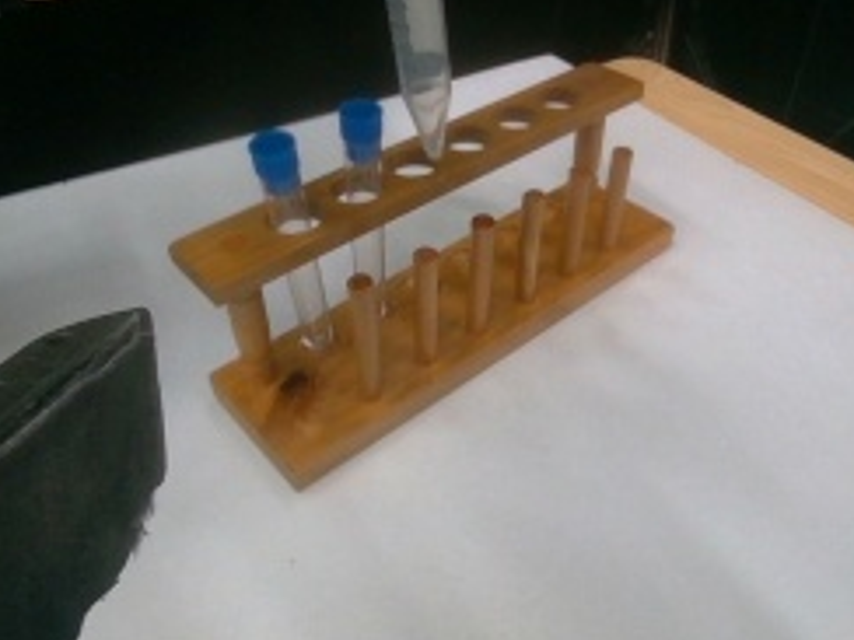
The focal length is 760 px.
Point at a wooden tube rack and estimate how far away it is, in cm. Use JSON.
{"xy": [299, 400], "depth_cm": 31.2}
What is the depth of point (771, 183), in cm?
46.4
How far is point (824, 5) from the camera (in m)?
1.360
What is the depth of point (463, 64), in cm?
142.0
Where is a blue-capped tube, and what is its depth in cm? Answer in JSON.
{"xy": [274, 145], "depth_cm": 25.8}
